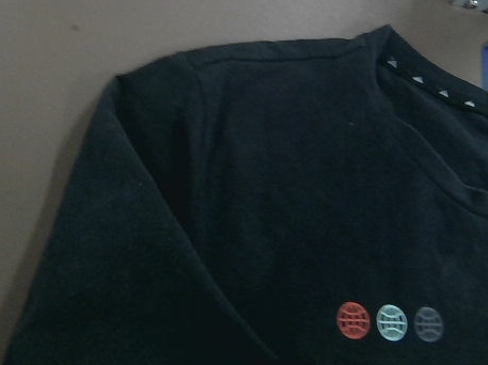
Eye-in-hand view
To grasp the logo at pixel (353, 320), the gripper must open about 18 millimetres.
The distance between the camera and the logo at pixel (353, 320) comes out to 253 millimetres.
